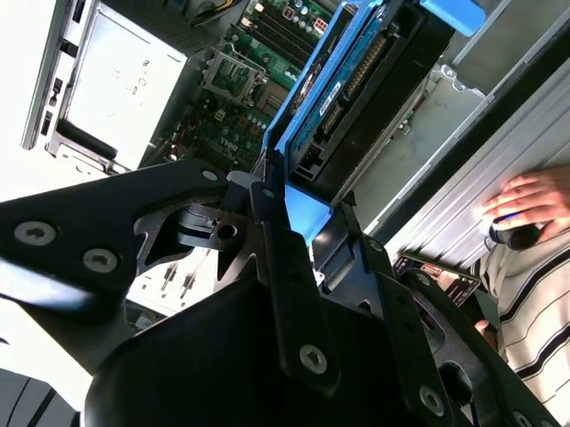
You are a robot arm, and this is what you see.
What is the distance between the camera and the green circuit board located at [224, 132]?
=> About 46.9 centimeters.
